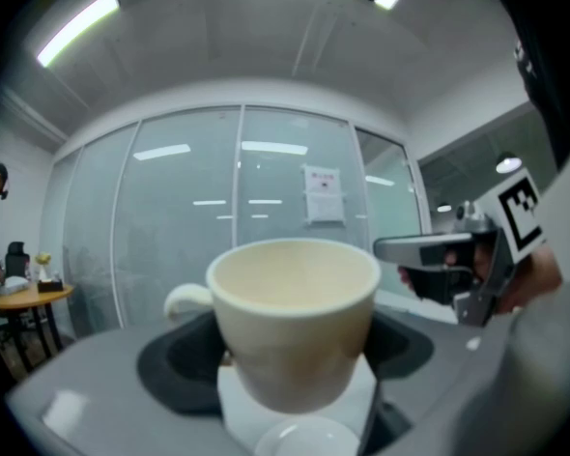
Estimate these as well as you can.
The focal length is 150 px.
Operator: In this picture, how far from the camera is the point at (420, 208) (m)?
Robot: Looks like 1.315 meters.
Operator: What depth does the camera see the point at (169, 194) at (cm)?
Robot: It's roughly 91.2 centimeters from the lens.
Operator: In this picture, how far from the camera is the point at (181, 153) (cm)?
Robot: It's roughly 96.8 centimeters from the lens.
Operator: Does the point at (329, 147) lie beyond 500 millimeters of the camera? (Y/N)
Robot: Y
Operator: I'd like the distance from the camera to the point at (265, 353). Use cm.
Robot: It's 6.8 centimeters away.
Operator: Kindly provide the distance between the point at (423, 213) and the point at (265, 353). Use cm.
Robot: Best guess: 207.6 centimeters.
